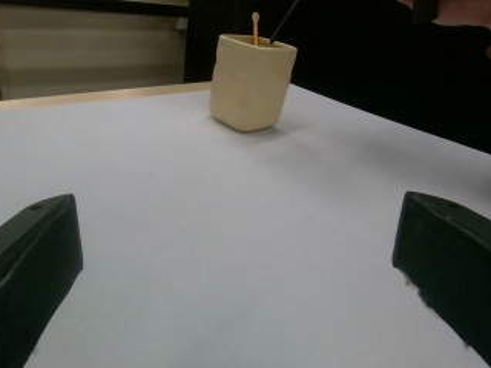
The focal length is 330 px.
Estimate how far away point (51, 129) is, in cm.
37.2
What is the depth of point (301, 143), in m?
0.443
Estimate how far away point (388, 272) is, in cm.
24.9
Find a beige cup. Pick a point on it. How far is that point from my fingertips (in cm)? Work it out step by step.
Where the fingertips would meet: pixel (235, 203), depth ~ 11.2 cm
Beige cup: pixel (252, 71), depth ~ 39.5 cm
Ahead = object depth - fingertip depth = 39.5 - 11.2 = 28.3 cm
Right of the fingertips ~ 4.8 cm
Down from the fingertips ~ -14.1 cm
Distance = sqrt(ahead**2 + right**2 + down**2) = sqrt(28.3**2 + 4.8**2 + (-14.1)**2) = 32.0 cm
